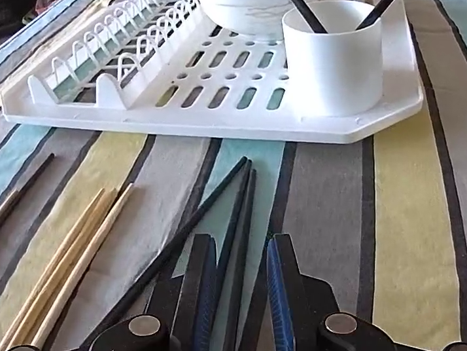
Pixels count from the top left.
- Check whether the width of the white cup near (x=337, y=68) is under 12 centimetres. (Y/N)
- Y
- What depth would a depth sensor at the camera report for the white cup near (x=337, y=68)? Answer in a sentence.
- The white cup near (x=337, y=68) sits about 24.4 centimetres away.
